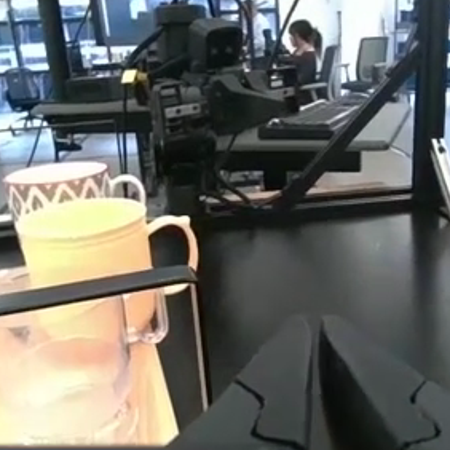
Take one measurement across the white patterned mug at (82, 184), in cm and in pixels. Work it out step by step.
Real span ≈ 10.7 cm
Endpoints: (8, 194), (137, 178)
Span in pixels = √((137 − 8)² + (194 − 178)²) = 130 px
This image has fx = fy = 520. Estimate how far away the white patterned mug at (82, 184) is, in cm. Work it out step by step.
Depth = focal length × real span / span in pixels = 520 × 10.7 / 130 = 42.8 cm
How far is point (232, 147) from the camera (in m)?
1.059
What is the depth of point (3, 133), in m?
4.787
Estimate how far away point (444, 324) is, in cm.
47.0
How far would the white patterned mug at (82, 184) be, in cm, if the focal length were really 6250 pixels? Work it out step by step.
Depth = focal length × real span / span in pixels = 6250 × 10.7 / 130 = 514.4 cm
